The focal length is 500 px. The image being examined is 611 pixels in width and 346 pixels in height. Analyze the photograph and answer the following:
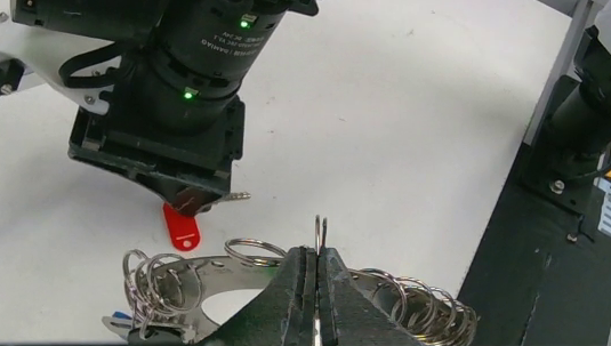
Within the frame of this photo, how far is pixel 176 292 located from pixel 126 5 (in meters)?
0.123

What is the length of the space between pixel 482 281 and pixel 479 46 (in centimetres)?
31.5

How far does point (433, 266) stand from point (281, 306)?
0.348 m

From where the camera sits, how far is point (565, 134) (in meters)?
0.498

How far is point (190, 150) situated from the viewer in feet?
1.000

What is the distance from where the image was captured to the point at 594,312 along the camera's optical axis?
1.370ft

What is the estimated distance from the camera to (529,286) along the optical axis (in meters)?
0.423

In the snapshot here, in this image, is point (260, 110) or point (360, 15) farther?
point (360, 15)

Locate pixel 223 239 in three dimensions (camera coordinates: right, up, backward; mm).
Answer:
(-66, -54, -401)

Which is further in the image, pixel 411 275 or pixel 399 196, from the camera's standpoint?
pixel 399 196

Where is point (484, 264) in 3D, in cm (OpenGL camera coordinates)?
(15.8, -8.1, -42.8)

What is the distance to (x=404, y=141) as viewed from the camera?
497 millimetres

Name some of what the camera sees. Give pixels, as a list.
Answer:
- ring (185, 304)

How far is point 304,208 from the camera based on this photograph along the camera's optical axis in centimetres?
43.1

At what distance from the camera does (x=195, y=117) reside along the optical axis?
0.949 ft

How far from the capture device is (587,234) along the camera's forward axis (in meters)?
0.463

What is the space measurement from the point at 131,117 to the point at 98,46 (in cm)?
4.6

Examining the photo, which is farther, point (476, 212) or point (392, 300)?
point (476, 212)
